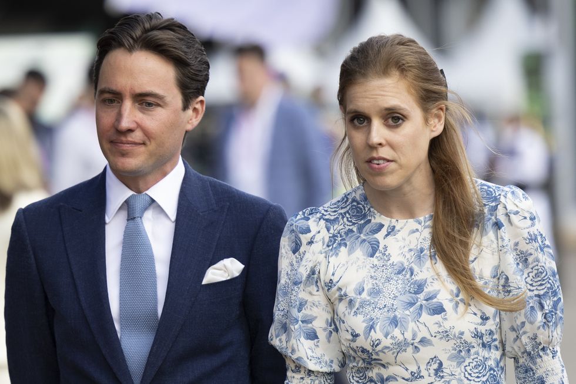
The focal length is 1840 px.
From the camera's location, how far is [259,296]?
19.6 feet

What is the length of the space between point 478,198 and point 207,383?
1.02 metres

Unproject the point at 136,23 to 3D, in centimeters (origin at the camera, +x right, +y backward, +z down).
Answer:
(-49, -592, -54)

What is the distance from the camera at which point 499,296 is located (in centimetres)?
545

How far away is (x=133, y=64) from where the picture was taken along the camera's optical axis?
5738mm

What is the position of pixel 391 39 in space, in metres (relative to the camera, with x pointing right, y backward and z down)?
(0.32, -5.66, -0.47)

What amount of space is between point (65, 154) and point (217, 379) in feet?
30.6

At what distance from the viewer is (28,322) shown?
5.95 meters

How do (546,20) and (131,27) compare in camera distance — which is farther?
(546,20)

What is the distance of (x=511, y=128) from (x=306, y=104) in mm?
3792

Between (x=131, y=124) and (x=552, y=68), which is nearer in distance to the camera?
(x=131, y=124)

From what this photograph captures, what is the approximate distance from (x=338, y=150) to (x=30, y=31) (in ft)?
76.2

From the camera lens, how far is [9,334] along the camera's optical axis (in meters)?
6.11

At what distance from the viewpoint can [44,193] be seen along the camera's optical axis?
33.9 ft

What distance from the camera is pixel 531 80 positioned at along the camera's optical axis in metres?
30.1

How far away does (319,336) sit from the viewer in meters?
5.58

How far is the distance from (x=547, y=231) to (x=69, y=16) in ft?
39.0

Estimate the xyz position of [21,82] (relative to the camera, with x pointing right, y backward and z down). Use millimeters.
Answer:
(-3069, -21172, -1262)

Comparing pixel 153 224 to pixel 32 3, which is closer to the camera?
pixel 153 224

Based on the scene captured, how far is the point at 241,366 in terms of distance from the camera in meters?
5.91

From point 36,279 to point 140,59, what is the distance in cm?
78
